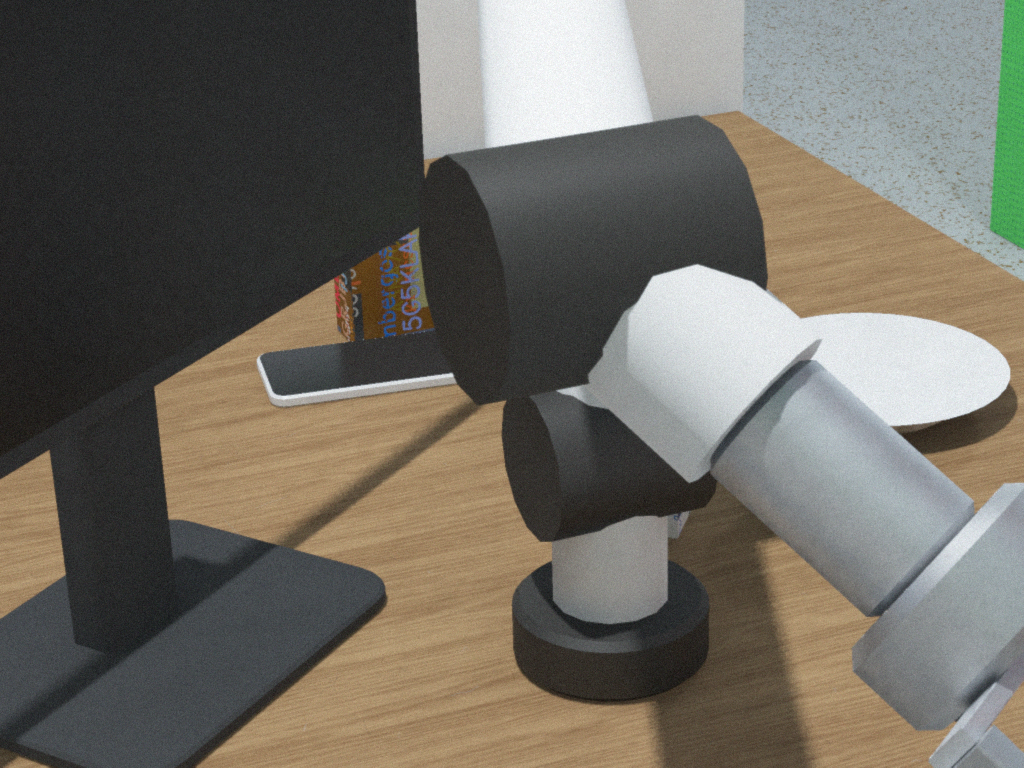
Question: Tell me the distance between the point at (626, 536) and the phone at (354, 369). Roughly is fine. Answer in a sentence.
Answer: The estimated distance from the phone at (354, 369) to the point at (626, 536) is 16 inches.

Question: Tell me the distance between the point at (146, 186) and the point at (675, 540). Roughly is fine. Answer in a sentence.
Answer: The estimated distance from the point at (675, 540) to the point at (146, 186) is 15 inches.

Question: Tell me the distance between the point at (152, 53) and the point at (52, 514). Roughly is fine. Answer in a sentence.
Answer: The estimated distance from the point at (52, 514) to the point at (152, 53) is 14 inches.

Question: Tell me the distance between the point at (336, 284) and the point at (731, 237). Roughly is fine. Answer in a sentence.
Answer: The estimated distance from the point at (731, 237) to the point at (336, 284) is 35 inches.

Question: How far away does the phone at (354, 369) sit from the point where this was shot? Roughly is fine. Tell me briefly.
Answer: The depth at the phone at (354, 369) is 57 inches.

